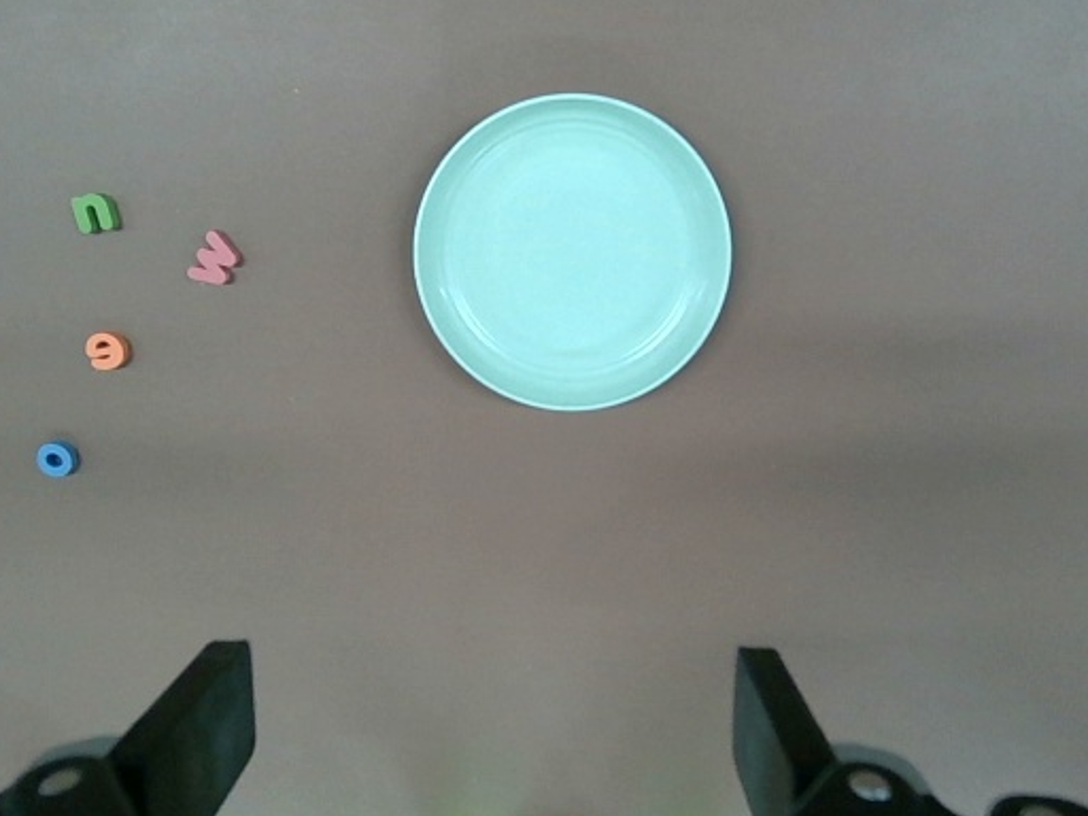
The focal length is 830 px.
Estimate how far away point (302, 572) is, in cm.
60.5
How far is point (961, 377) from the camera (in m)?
0.56
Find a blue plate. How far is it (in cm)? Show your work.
Location: (572, 234)
Edge pixels: (572, 94), (572, 409)
Span in the image = 409 - 94 = 315 px
True span ≈ 19.8 cm
Distance = focal length * true span / span in the image = 830 * 19.8 / 315 = 52.2 cm
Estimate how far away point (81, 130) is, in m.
0.52
